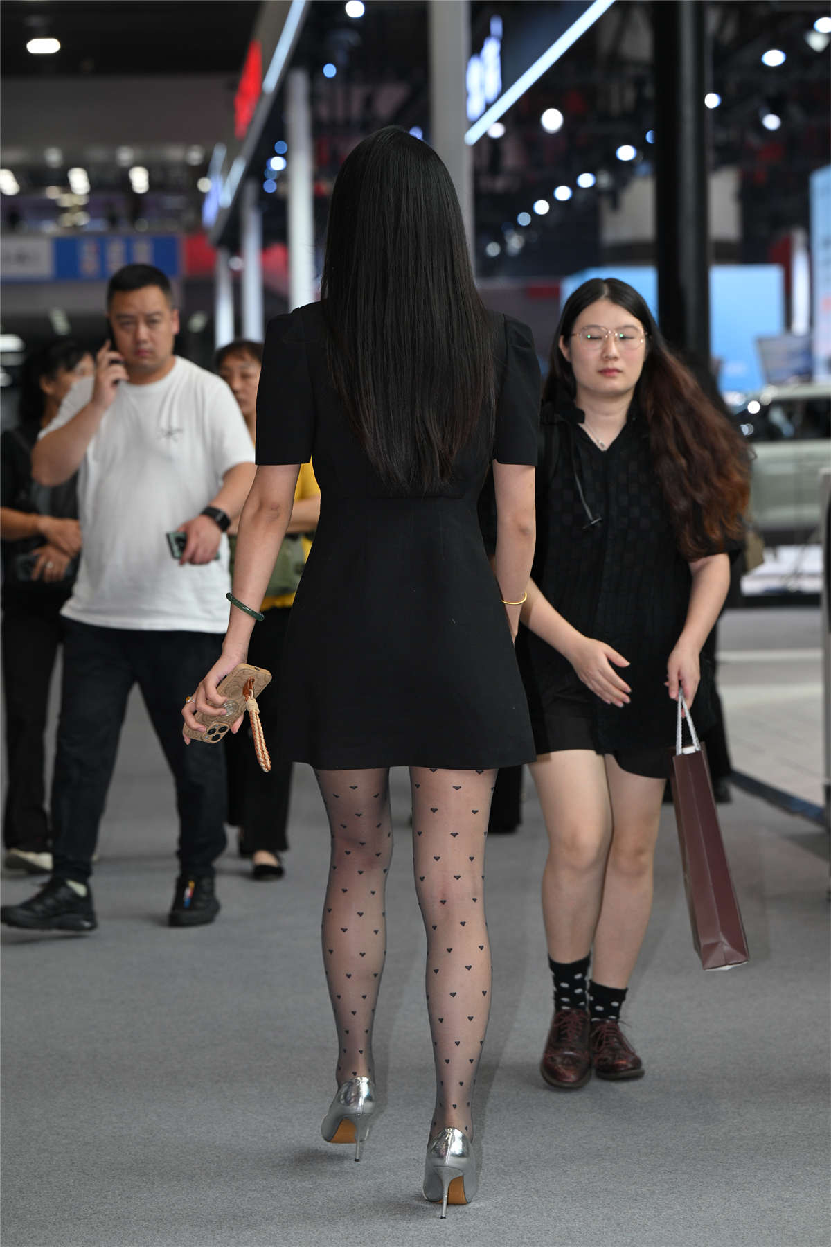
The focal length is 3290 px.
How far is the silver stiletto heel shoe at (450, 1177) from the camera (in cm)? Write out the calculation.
Edge pixels: (445, 1128), (445, 1216)
Physical span across the view ≈ 14.2 cm
Apparent span = 1216 − 1128 = 88 px
Depth = focal length × physical span / apparent span = 3290 × 14.2 / 88 = 530.9 cm
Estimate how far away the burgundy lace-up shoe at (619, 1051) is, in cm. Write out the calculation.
Edge pixels: (615, 1020), (615, 1082)
Physical span across the view ≈ 12.4 cm
Apparent span = 1082 − 1020 = 62 px
Depth = focal length × physical span / apparent span = 3290 × 12.4 / 62 = 658.0 cm
